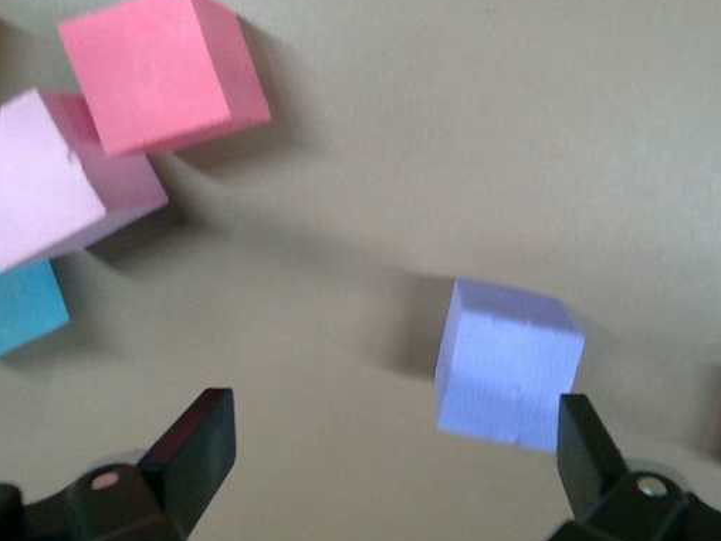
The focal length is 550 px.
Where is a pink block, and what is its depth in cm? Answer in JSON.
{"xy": [161, 58], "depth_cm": 23.4}
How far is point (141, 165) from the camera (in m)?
0.289
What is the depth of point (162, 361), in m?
0.315
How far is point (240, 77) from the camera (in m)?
0.264
